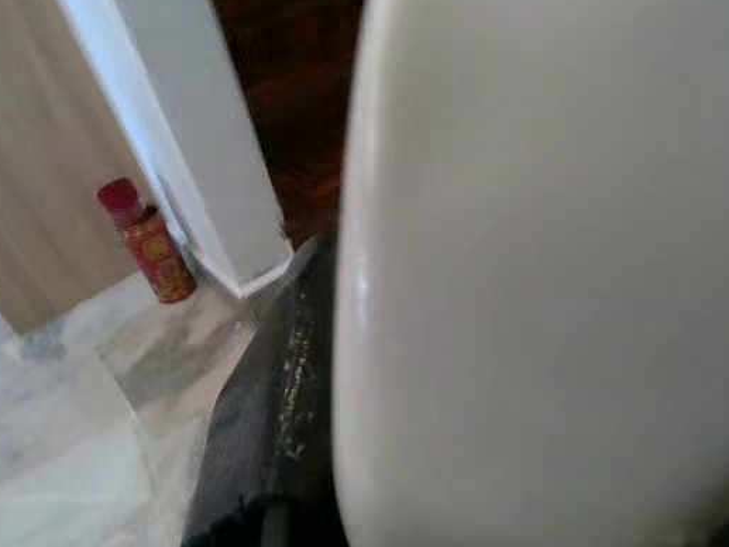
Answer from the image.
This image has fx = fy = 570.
The spot at pixel (599,361) is less than 8 cm from camera, true? Yep.
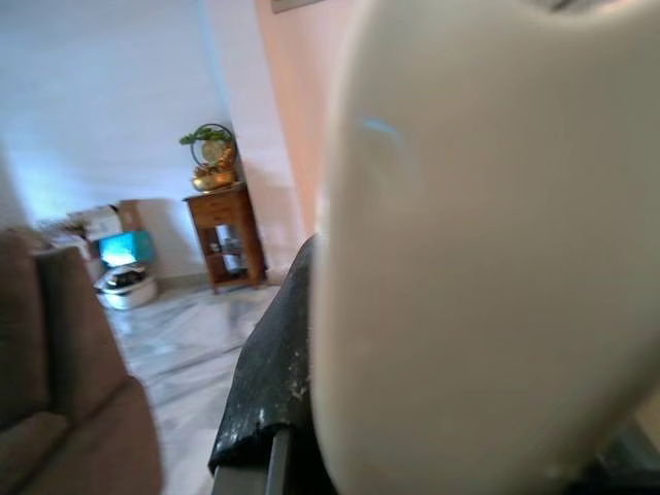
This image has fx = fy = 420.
The spot at pixel (434,450) is less than 8 cm from camera, true? Yep.
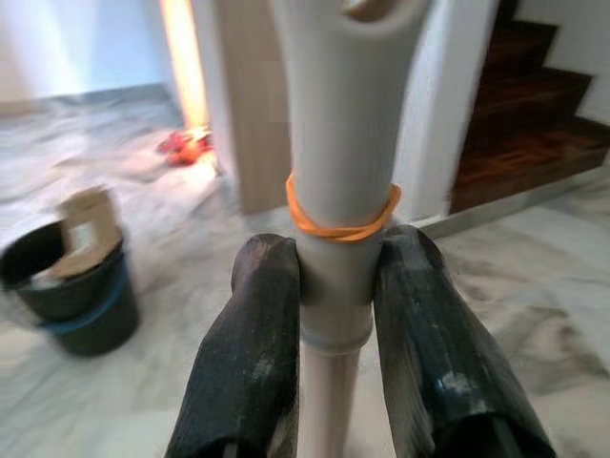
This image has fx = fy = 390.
The spot at pixel (99,415) is less than 40 cm from camera, true? Nope.
